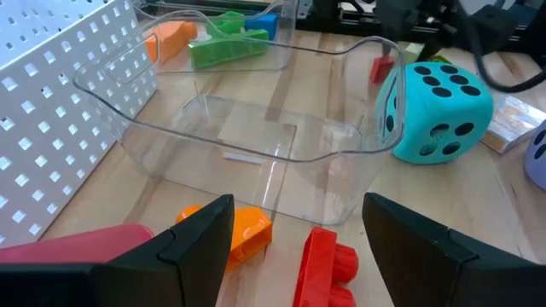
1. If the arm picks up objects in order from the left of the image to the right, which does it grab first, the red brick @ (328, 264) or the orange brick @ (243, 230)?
the orange brick
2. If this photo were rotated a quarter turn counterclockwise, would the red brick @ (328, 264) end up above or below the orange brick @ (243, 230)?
above
